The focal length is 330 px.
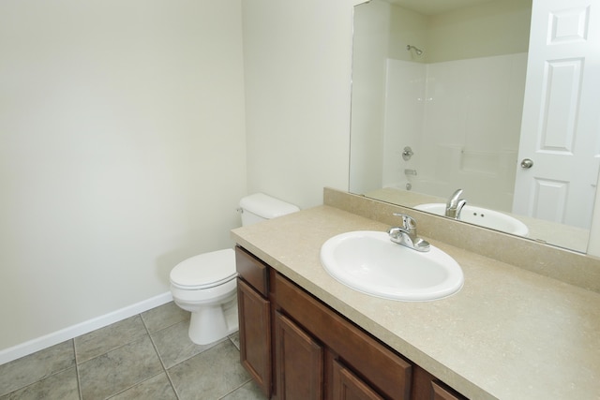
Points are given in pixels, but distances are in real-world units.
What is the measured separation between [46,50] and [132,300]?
1.58 metres

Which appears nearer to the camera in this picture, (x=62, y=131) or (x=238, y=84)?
(x=62, y=131)

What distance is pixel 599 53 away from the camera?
918 millimetres

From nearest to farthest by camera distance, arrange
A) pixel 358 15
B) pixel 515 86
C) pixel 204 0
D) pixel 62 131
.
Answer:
pixel 515 86 < pixel 358 15 < pixel 62 131 < pixel 204 0

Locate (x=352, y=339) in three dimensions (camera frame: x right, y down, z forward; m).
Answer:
(0.15, 0.39, 0.92)

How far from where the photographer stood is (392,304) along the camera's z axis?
0.89m

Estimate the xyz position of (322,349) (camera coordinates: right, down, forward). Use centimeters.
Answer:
(7, 48, 105)

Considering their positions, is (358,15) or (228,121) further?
(228,121)

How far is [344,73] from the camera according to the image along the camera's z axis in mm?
1654

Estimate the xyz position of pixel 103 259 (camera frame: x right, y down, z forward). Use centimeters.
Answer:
(-125, 38, 210)

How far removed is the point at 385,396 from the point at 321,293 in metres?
0.31

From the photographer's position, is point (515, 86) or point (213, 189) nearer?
point (515, 86)

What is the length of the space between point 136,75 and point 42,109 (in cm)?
53

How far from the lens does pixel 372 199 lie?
160 centimetres

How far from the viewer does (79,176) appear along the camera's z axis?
192 centimetres

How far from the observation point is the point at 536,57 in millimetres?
1038

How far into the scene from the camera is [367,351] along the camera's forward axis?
88cm

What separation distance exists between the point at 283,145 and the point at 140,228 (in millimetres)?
1108

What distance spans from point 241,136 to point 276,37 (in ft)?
2.55

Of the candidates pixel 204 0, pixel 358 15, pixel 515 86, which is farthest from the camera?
pixel 204 0

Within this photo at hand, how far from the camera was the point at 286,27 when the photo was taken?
6.43 ft

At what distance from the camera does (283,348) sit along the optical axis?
125 cm

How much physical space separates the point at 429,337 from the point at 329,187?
1144 millimetres
